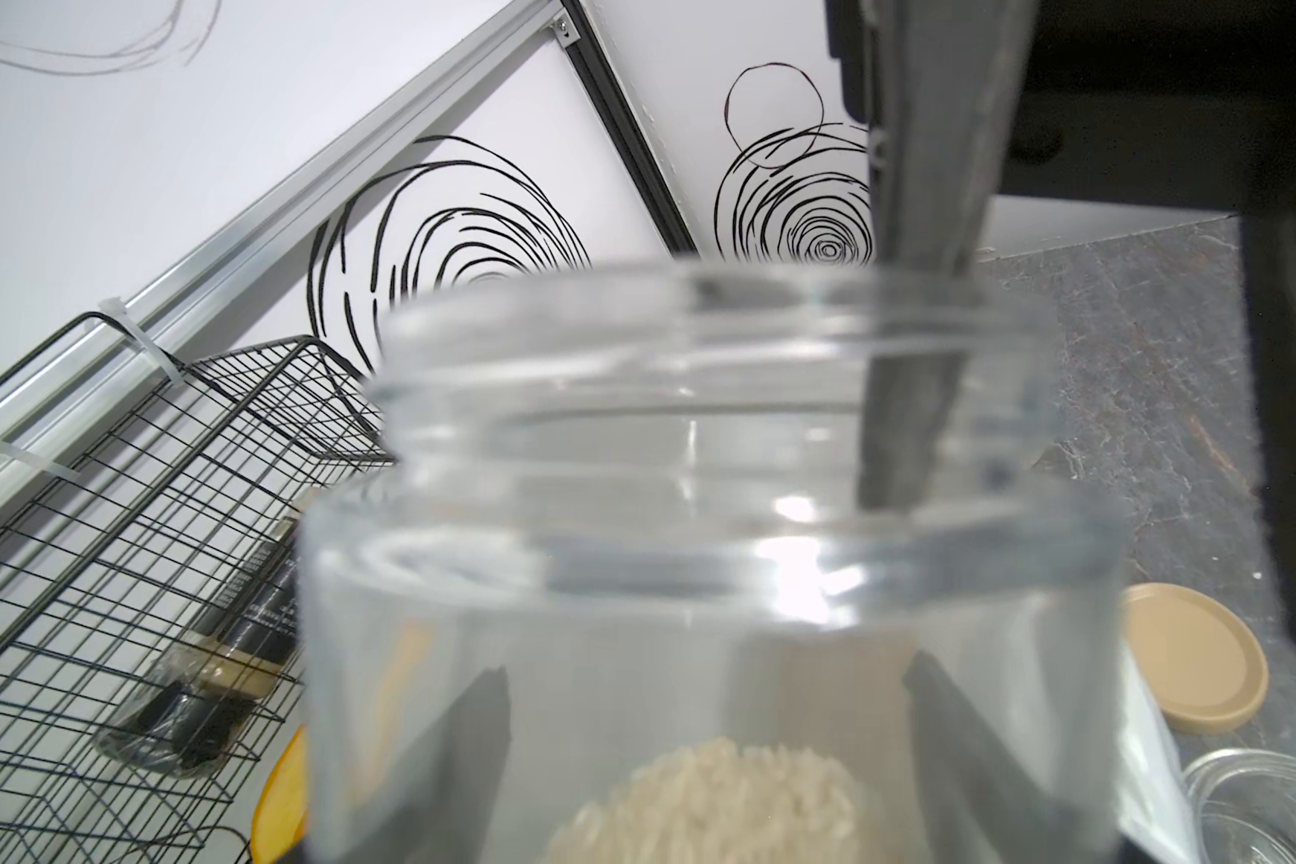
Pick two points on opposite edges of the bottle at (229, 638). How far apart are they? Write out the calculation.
Real size: about 4.0 cm
Opposite edges: (198, 613), (278, 678)
Size in pixels = sqrt((278 - 198)^2 + (678 - 613)^2) = 103 px
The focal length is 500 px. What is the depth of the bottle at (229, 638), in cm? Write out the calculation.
Distance = focal length * real size / size in pixels = 500 * 4.0 / 103 = 19.4 cm
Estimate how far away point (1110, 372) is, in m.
0.459
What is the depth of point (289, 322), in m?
0.362
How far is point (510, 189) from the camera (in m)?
0.528
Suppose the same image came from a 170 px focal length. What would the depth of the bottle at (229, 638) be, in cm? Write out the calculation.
Distance = focal length * real size / size in pixels = 170 * 4.0 / 103 = 6.6 cm
